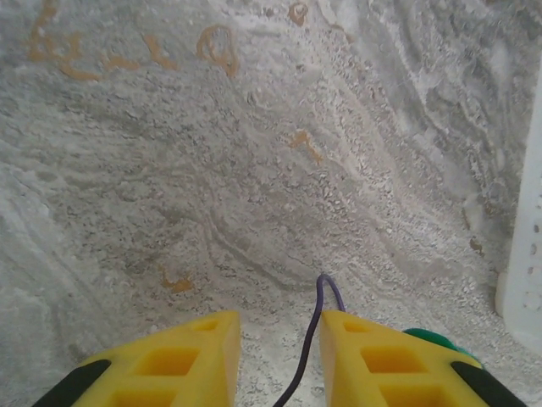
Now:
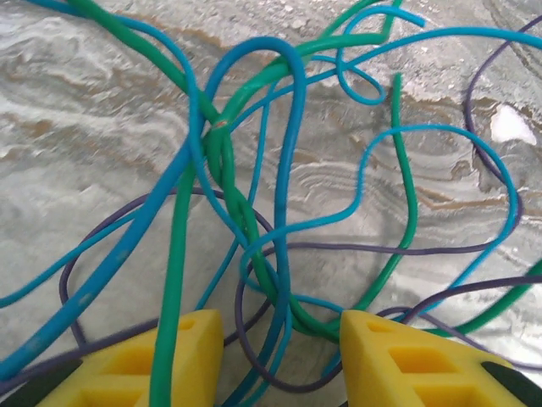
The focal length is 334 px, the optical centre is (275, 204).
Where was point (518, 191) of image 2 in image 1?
out of view
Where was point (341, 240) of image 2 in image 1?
out of view
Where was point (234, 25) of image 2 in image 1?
out of view
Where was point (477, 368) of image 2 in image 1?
on the gripper
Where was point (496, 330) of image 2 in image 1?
out of view
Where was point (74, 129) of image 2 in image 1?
out of view
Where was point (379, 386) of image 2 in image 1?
on the gripper
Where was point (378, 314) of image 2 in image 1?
on the gripper
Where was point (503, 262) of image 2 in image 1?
out of view
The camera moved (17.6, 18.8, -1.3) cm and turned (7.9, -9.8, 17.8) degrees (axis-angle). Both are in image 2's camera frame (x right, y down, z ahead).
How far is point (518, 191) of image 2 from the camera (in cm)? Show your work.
In image 1: out of view, so can't triangulate
Depth by eye: about 12.8 cm
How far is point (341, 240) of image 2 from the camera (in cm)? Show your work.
In image 1: out of view, so can't triangulate
Depth by eye: about 11.0 cm
